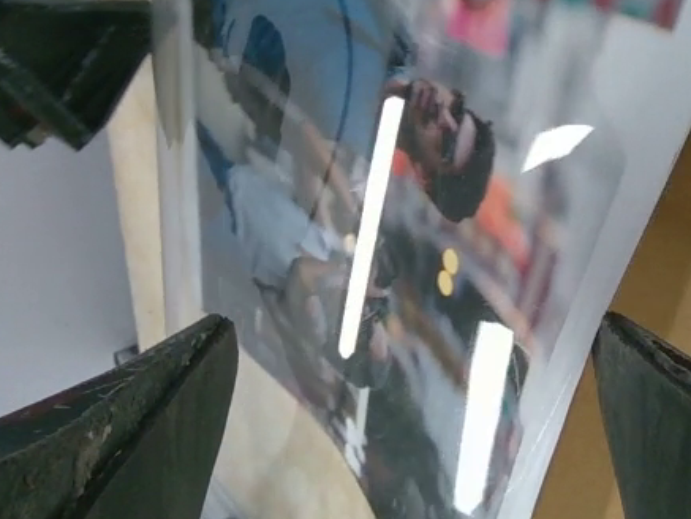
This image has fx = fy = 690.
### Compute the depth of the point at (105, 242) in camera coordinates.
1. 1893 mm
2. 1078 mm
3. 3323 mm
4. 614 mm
4. 614 mm

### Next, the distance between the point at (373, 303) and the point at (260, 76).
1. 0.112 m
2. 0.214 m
1. 0.112 m

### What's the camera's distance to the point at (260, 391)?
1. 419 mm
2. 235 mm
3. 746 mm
1. 419 mm

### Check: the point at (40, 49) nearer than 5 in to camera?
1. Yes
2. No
2. No

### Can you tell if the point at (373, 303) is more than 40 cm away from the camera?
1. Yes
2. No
2. No

